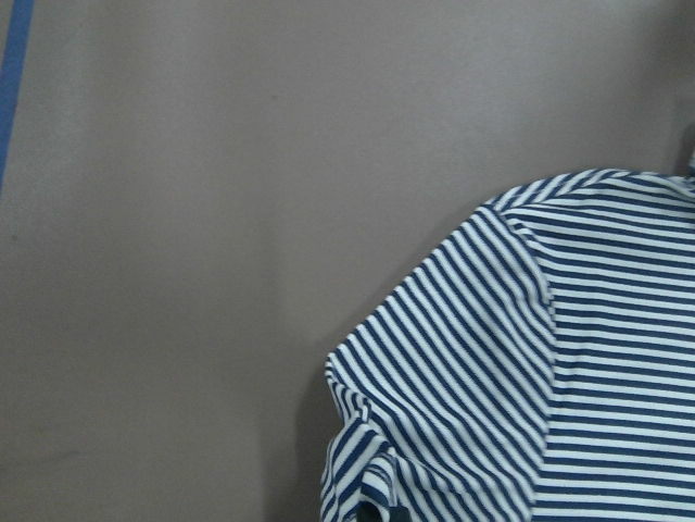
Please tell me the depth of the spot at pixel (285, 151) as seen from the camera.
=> 22 centimeters.
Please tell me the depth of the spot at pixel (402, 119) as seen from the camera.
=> 23 centimeters.
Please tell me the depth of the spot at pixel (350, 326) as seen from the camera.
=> 21 centimeters.
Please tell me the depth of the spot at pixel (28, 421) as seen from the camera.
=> 19 centimeters.
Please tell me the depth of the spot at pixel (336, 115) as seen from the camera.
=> 22 centimeters.
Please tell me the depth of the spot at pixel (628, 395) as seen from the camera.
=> 21 centimeters.
